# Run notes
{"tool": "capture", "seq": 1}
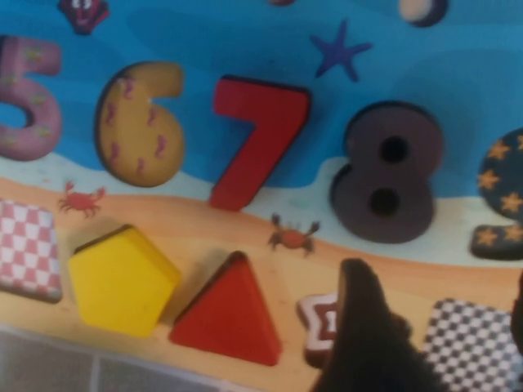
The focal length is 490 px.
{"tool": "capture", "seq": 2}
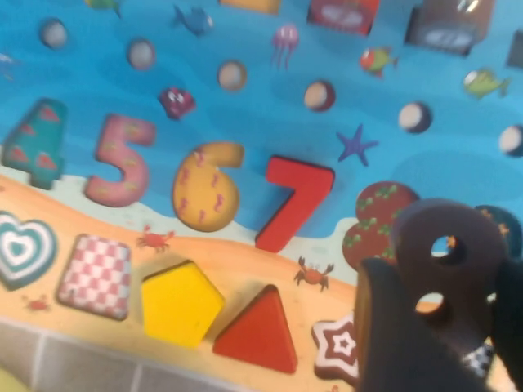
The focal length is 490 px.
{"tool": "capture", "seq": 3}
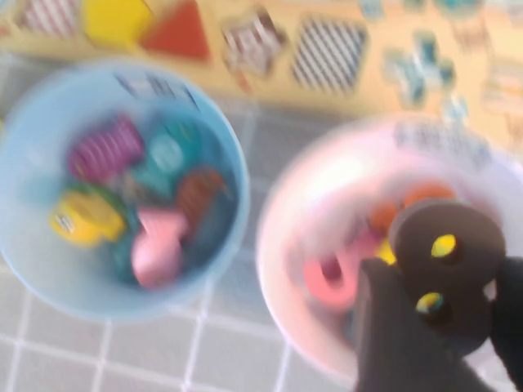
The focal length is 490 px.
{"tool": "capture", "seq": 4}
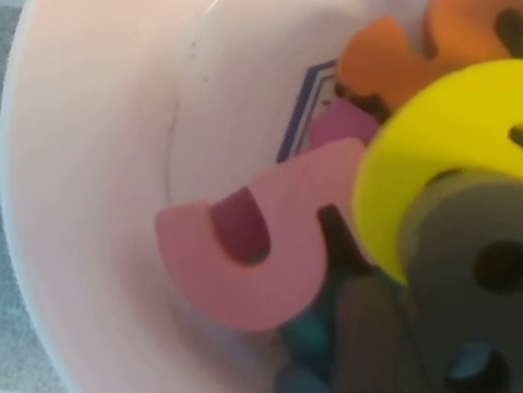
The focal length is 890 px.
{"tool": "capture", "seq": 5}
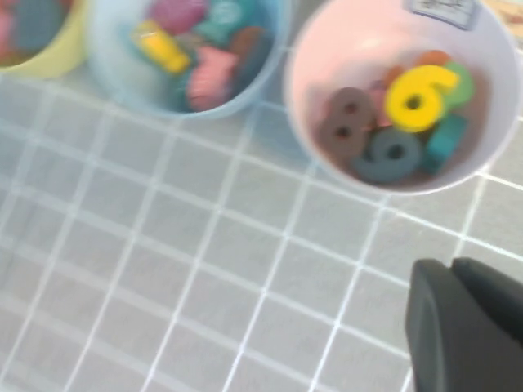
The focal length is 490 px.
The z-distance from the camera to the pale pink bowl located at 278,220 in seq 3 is 22 cm.
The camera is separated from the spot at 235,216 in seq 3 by 23 cm.
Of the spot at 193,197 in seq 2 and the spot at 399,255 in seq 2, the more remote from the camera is the spot at 193,197 in seq 2.
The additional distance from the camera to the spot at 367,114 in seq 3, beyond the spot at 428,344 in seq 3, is 17 cm.
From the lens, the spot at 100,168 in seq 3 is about 25 cm away.
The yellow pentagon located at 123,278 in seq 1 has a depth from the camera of 16 cm.
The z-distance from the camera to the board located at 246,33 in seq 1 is 14 cm.
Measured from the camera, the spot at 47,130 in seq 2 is 22 cm away.
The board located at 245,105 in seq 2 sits 21 cm from the camera.
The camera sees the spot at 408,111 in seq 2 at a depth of 20 cm.
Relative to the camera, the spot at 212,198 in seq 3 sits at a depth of 23 cm.
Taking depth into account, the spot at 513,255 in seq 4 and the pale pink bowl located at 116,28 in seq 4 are 7 cm apart.
